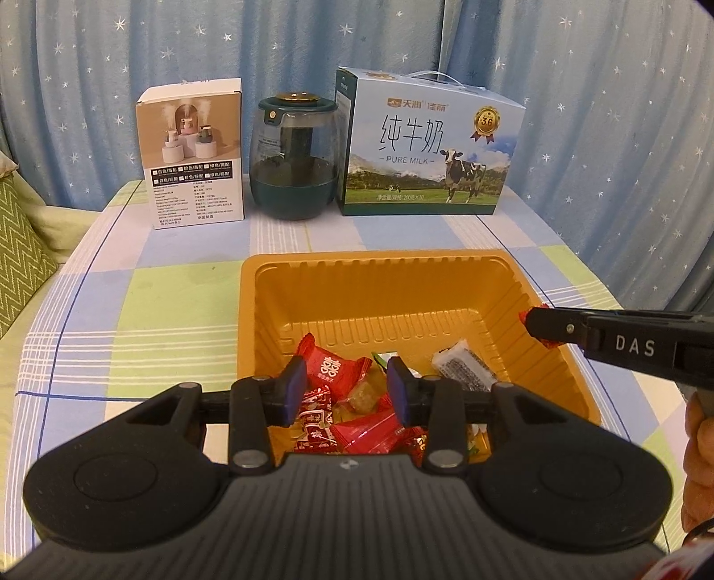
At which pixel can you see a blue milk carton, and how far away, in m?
(429, 143), 0.435 m

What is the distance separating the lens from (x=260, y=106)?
370mm

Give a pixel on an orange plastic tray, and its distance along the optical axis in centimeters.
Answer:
[379, 263], 30.5 centimeters

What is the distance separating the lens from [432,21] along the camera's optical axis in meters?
0.44

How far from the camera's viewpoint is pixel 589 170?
0.64 metres

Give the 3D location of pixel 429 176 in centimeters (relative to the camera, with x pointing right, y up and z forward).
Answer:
(12.1, 15.9, 47.2)

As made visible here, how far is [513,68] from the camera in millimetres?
518

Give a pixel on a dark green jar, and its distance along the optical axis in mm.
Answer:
(292,156), 395 mm

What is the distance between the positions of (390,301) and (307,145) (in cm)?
22.2

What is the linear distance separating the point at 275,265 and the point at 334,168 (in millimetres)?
212

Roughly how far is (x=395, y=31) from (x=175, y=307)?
55.7cm

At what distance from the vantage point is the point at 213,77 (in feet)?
1.95

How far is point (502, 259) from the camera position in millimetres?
329

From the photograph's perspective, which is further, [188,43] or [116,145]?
[116,145]

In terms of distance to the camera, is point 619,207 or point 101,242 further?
point 619,207

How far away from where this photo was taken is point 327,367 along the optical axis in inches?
10.23

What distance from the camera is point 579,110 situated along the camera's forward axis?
1.812 feet

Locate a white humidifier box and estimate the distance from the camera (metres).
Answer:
[201,152], 0.370 metres

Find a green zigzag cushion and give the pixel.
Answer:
(22,254)

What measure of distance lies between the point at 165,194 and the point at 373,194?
0.29 m

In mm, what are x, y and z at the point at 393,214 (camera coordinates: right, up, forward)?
(70, 105, 502)

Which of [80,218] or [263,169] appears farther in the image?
[80,218]
